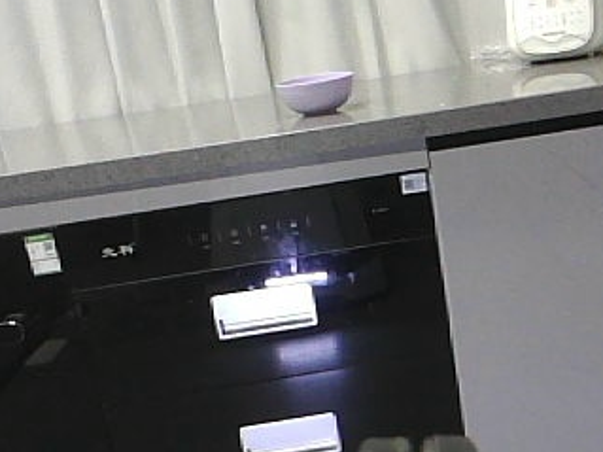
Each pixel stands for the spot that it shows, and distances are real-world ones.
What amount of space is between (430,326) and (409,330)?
35 millimetres

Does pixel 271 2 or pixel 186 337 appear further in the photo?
pixel 271 2

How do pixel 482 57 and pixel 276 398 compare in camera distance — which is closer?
pixel 276 398

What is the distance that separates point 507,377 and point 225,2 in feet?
3.237

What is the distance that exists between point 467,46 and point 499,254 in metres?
0.704

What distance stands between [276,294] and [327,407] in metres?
0.217

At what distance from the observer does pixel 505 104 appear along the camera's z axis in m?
1.405

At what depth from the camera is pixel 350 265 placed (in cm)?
150.2

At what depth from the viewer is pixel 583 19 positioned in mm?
1705

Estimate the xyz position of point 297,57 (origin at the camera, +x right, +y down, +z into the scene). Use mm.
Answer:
(-6, -358, 2050)

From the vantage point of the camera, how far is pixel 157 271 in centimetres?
151.9

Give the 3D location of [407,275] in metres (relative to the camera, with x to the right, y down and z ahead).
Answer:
(0.169, 0.079, 1.502)

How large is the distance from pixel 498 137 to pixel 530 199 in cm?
11.2

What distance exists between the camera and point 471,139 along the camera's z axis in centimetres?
143.3

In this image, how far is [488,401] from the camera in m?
1.552

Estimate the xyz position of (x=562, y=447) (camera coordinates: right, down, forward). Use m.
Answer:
(0.446, 0.381, 1.570)

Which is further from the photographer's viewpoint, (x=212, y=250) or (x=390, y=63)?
(x=390, y=63)

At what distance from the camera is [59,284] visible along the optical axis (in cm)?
153.2

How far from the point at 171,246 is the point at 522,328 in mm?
577

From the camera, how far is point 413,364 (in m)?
1.542

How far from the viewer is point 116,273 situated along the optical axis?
1.523 metres
